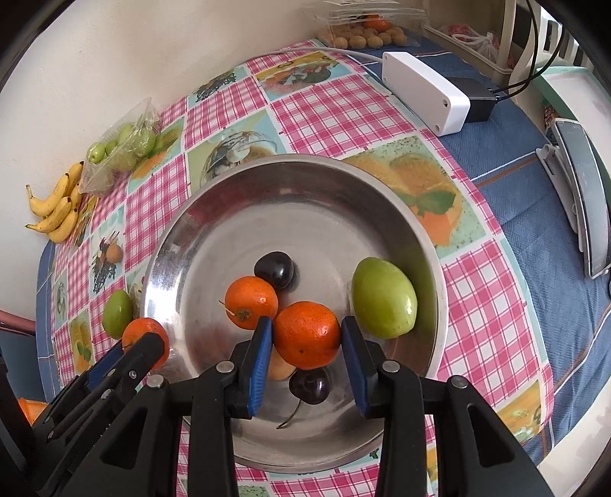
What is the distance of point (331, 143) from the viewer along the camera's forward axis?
0.203 metres

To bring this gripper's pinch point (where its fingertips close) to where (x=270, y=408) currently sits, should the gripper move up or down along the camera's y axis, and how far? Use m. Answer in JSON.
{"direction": "down", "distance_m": 0.075}

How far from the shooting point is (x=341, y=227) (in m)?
0.176

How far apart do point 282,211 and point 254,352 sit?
0.431 feet

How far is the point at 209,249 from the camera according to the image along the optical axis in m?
0.201

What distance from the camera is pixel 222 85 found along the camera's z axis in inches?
11.50

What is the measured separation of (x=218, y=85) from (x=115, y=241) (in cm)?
30.4

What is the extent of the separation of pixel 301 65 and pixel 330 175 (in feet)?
0.807

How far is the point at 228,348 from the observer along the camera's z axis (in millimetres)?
176

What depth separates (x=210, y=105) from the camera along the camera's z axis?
282mm

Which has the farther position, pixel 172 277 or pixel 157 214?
pixel 157 214

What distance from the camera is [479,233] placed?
14.8 cm

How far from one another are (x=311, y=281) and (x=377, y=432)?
0.115 metres

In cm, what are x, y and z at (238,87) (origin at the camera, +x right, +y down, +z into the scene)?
(-10.1, -27.1, 27.7)

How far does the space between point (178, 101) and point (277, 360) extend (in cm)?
46.8

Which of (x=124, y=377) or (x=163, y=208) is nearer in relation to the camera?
(x=124, y=377)

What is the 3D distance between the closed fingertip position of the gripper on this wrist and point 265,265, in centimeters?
5.6

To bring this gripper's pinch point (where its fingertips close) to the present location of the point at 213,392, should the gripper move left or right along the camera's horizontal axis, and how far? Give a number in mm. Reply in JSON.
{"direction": "left", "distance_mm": 30}

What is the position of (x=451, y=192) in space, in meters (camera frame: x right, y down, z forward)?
(0.123, -0.059, 0.162)

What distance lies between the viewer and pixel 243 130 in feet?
0.775

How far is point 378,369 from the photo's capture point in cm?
7.5

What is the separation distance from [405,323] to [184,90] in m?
0.497

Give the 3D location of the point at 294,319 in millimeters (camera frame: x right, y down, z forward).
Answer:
(-5, 28, 114)

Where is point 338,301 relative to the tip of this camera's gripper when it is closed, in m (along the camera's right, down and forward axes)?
(0.023, -0.009, 0.036)

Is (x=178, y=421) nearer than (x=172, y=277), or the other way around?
(x=178, y=421)

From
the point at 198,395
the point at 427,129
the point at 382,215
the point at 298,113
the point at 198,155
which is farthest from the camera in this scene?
the point at 198,155

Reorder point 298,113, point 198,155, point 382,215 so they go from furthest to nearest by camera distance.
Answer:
point 198,155 > point 298,113 > point 382,215
